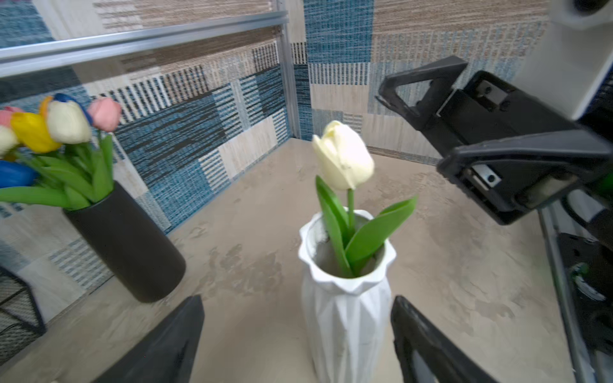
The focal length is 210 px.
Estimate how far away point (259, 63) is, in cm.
69.8
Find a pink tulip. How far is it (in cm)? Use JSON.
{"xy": [105, 109], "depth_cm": 29.6}
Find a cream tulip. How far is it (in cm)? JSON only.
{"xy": [345, 161], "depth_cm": 13.1}
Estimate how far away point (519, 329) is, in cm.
30.2
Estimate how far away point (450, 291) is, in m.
0.352
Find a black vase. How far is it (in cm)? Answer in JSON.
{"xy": [113, 224], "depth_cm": 31.6}
